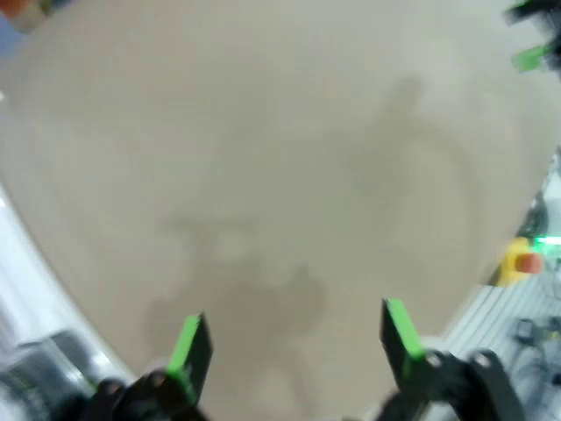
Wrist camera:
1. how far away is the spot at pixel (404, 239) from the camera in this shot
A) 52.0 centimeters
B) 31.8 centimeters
B
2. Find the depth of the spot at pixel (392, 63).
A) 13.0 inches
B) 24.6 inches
A
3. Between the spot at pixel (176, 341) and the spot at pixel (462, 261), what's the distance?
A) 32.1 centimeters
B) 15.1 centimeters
A
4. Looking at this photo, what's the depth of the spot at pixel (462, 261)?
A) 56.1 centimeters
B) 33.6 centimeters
B
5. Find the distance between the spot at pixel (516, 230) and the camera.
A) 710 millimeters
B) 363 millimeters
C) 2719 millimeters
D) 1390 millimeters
B
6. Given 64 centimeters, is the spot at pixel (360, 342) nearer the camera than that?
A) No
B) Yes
B
